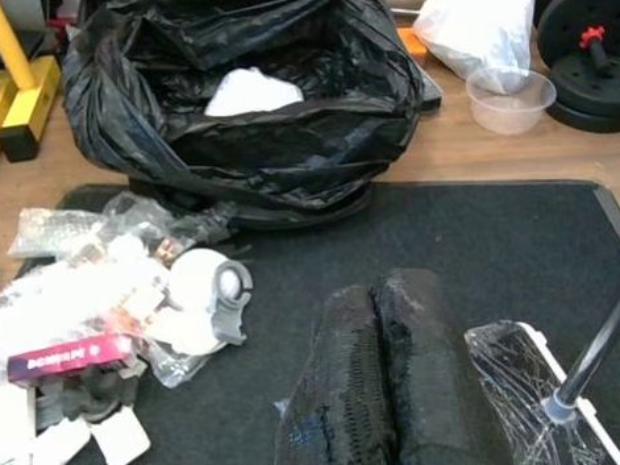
Give me the depth of point column 221, row 166. Answer in a sentence. Answer: Point column 221, row 166 lies at roughly 787 millimeters from the camera.
Is point column 294, row 240 nearer to the point the photo was taken from than point column 577, row 75? Answer: yes
Taking 800 millimeters as the threshold, is point column 46, row 67 beyond it from the camera? Answer: yes
Quick one: point column 228, row 265 nearer the lens than point column 231, row 46? Answer: yes
Please tell me the depth of point column 382, row 92 as seen from the camera. Answer in a sentence. Answer: Point column 382, row 92 lies at roughly 779 millimeters from the camera.
